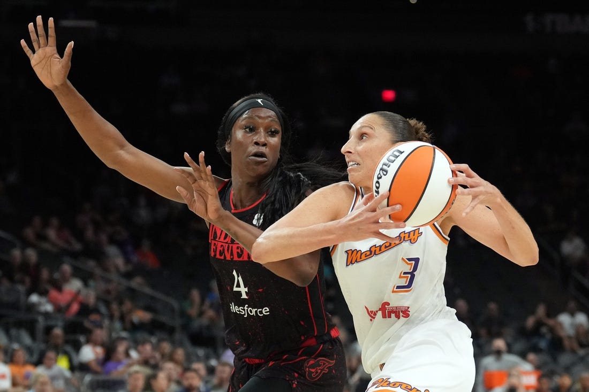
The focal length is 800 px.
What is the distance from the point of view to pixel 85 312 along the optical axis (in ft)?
41.0

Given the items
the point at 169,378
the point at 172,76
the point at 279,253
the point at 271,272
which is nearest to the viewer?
the point at 279,253

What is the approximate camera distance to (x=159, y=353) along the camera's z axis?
1135 cm

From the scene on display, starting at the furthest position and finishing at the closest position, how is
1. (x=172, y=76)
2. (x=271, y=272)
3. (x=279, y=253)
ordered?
(x=172, y=76), (x=271, y=272), (x=279, y=253)

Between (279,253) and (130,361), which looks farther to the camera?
(130,361)

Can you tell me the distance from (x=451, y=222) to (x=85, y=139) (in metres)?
2.26

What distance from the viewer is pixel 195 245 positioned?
17.1m

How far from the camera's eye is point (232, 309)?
14.8 feet

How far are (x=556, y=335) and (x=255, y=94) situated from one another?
10.8 m

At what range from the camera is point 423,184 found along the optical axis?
3.47 metres

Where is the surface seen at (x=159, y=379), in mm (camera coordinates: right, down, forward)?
(-1644, 2248, 9727)

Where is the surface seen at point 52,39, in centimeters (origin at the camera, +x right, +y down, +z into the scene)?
(-141, -91, 463)

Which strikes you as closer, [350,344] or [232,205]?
[232,205]

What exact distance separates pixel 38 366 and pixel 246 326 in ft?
23.8

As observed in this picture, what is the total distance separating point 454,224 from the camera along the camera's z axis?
159 inches

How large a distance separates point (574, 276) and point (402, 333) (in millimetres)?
14995

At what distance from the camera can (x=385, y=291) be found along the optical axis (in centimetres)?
395

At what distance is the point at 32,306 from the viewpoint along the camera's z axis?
1245 cm

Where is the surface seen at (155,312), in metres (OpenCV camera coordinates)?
(-2.39, 2.00, 13.70)

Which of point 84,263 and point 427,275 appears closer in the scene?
point 427,275

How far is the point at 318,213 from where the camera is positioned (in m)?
3.85

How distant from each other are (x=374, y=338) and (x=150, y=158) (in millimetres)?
1777

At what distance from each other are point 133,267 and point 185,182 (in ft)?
36.5
